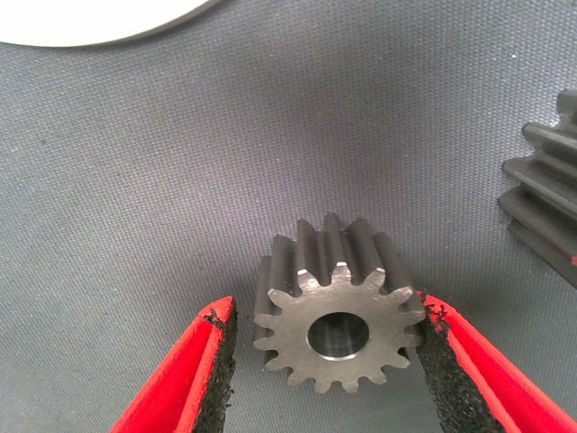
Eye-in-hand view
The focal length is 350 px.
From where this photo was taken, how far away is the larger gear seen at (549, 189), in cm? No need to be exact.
8 centimeters
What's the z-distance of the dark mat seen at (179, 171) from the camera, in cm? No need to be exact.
9 centimeters
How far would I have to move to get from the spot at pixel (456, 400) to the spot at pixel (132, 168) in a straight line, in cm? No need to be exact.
9 centimeters
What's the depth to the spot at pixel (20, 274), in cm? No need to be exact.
11 centimeters
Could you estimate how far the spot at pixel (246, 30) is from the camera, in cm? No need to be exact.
8 centimeters
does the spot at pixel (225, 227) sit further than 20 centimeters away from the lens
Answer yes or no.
No
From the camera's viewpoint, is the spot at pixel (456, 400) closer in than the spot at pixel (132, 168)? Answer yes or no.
Yes
